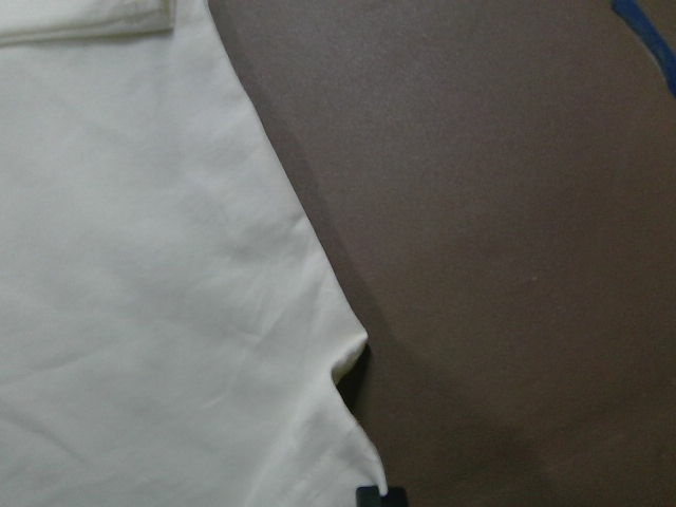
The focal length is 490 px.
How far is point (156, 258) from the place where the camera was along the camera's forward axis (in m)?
0.207

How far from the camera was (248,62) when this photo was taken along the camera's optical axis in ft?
0.732

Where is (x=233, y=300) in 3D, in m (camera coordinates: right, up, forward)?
(-0.043, -0.020, 0.198)

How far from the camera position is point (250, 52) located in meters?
0.224

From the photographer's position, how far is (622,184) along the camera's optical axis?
18.9 cm

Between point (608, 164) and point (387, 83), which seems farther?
point (387, 83)

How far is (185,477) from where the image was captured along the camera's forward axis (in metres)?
0.186

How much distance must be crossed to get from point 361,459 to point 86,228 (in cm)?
15.2

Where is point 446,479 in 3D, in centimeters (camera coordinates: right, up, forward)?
(3.8, -8.1, 17.4)

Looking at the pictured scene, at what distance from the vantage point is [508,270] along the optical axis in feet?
0.615

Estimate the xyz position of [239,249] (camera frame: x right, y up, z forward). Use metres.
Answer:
(-0.041, 0.001, 0.202)

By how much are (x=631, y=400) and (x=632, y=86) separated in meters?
0.123

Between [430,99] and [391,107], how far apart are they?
0.017 m

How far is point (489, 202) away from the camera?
194 millimetres

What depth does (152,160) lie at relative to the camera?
0.217 meters

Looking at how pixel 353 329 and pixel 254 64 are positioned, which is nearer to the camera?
pixel 353 329

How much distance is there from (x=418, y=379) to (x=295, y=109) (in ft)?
0.411

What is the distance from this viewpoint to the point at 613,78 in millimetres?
198

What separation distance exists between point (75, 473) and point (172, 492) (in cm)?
4.2

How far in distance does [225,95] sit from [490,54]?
0.383 ft
